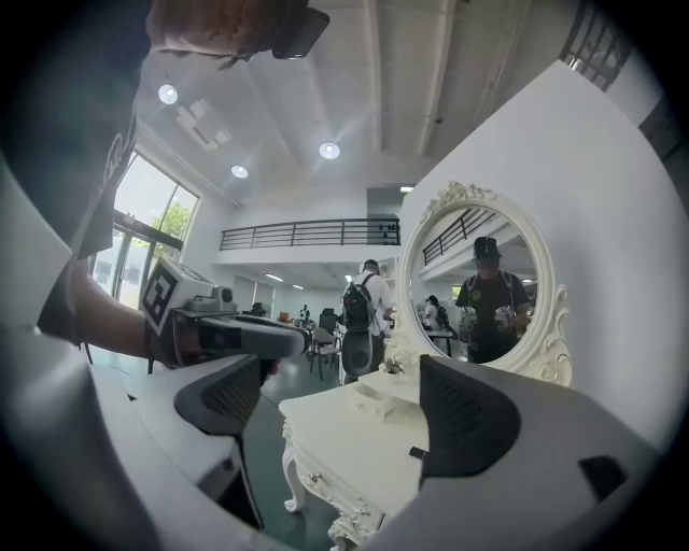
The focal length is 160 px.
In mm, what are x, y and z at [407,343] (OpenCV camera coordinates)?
(258, 284, 609)

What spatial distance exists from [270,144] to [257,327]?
17.164 ft

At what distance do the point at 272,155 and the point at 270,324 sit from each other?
17.493 ft

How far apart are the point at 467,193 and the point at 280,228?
183.12 inches

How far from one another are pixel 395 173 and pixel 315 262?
351.8 centimetres

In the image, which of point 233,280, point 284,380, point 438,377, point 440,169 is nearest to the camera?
point 438,377

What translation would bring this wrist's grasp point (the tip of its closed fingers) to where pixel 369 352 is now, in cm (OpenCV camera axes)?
(24.9, 68.6, 133.2)

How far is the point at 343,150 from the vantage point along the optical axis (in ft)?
12.46

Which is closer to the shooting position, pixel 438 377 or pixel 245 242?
pixel 438 377

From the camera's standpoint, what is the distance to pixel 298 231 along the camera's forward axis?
4.31 meters

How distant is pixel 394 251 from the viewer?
3.85m

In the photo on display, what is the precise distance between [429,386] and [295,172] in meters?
5.57

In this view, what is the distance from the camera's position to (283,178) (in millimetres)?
4515

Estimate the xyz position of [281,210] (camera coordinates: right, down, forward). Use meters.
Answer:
(-1.894, -1.934, 4.567)

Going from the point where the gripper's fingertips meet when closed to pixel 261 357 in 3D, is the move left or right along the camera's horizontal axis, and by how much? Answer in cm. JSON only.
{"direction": "left", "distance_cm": 7.0}

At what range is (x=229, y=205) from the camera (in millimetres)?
4752

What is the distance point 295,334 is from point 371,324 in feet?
5.00

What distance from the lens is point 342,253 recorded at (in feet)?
13.15

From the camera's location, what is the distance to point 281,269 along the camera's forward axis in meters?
4.56

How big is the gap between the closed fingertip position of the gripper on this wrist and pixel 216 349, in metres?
0.12

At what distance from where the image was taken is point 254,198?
15.920ft

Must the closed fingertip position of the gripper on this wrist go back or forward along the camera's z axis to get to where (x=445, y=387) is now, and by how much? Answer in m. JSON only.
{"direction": "back", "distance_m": 0.048}

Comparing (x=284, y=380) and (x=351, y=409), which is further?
(x=284, y=380)

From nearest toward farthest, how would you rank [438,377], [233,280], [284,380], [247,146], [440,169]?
[438,377]
[440,169]
[284,380]
[247,146]
[233,280]

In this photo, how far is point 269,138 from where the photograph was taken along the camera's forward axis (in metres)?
3.32

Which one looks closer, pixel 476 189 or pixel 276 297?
pixel 476 189

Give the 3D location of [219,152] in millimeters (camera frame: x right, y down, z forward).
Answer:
(-3580, -3498, 3316)
